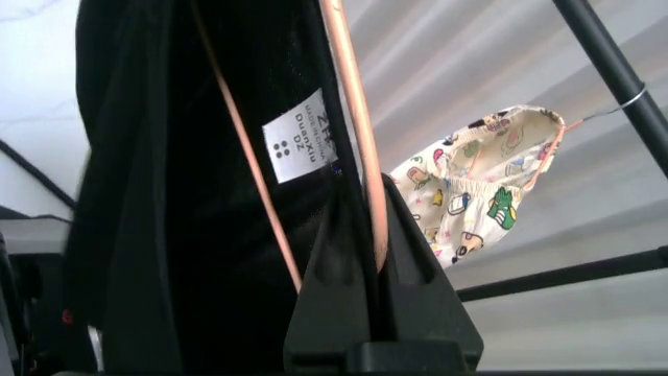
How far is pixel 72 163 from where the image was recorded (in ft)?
3.13

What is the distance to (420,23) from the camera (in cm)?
120.4

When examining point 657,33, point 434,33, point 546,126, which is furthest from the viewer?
point 434,33

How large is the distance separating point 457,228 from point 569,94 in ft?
2.41

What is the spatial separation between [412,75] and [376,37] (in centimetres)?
24.1

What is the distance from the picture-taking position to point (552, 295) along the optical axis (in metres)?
0.94

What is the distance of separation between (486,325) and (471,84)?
820 mm

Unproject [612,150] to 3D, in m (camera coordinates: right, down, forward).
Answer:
(0.650, -0.084, 0.765)

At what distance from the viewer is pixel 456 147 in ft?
1.69

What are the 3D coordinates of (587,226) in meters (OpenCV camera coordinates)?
(0.653, 0.099, 0.846)

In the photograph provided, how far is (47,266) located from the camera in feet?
2.26

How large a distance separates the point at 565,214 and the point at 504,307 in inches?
14.92

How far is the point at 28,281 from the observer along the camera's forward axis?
26.46 inches

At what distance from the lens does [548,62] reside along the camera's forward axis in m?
0.92

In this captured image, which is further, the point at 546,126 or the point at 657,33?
the point at 657,33

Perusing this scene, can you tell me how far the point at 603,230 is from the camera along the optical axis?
81.9 centimetres

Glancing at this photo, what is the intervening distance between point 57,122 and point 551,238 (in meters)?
1.44

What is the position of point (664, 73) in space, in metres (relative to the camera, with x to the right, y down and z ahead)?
(0.664, -0.225, 0.660)

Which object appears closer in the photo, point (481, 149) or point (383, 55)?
point (481, 149)

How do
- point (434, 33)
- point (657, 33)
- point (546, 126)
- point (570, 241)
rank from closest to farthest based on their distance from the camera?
point (546, 126)
point (657, 33)
point (570, 241)
point (434, 33)

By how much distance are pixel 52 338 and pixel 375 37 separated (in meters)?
1.37

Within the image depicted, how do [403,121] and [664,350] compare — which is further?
[403,121]

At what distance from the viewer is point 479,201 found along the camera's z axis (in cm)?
41.5
